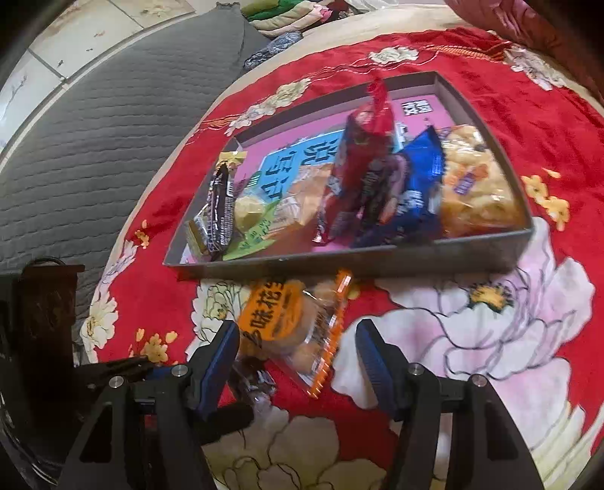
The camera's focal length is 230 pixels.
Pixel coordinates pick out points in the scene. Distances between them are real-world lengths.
- spatial distance the spot at pixel x=184, y=371 to the spot at pixel x=265, y=88: 59.5cm
- spatial distance the spot at pixel x=453, y=161 to the spot at pixel x=281, y=441: 19.1cm
- spatial distance the spot at pixel x=356, y=102 to the spot at pixel x=187, y=409: 31.3cm
